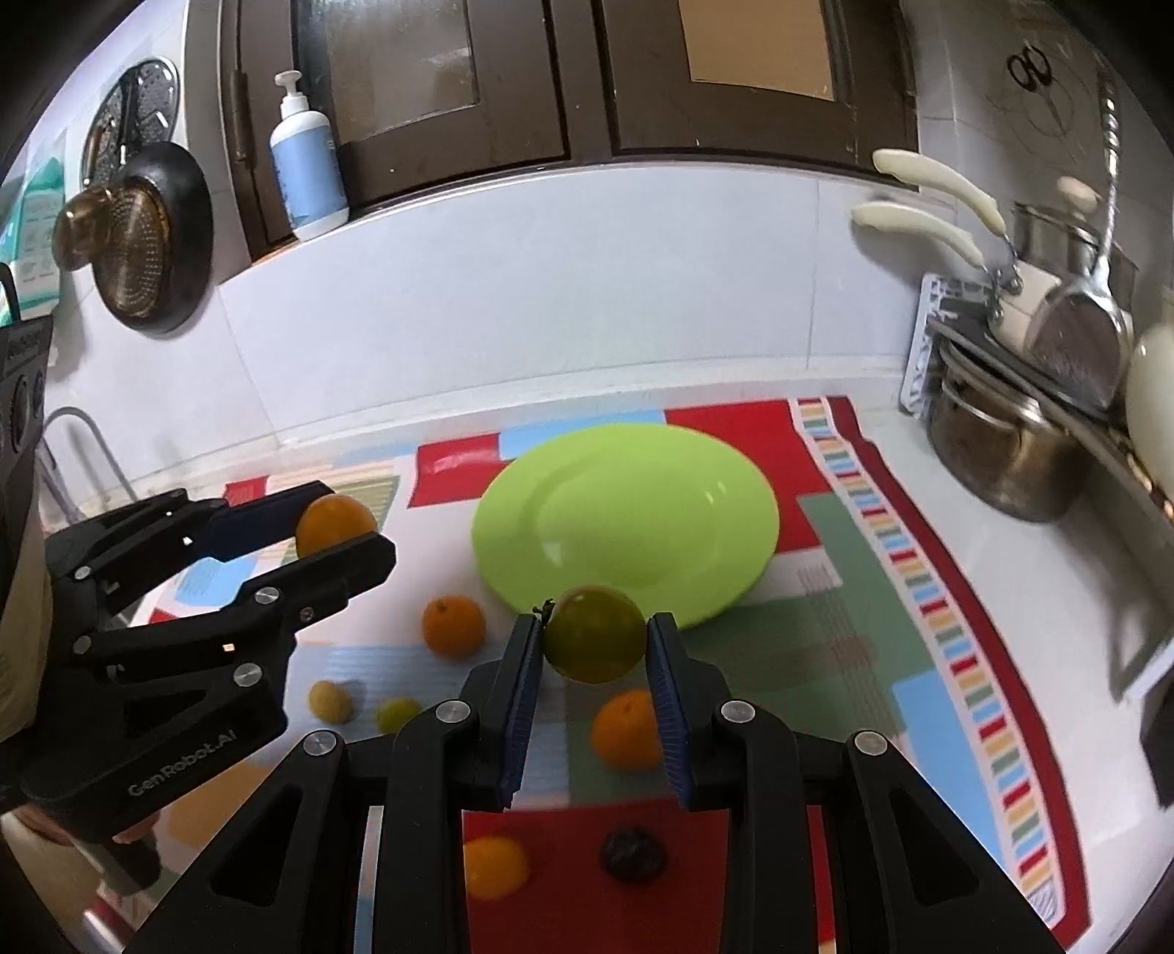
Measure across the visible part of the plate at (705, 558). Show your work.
Physical span ~ 21.9 cm
Edges: (477, 506), (779, 537)
Span in pixels = sqrt((779 - 477)**2 + (537 - 506)**2) = 304 px
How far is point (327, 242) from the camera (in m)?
0.300
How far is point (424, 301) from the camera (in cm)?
35.1
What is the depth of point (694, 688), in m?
0.086
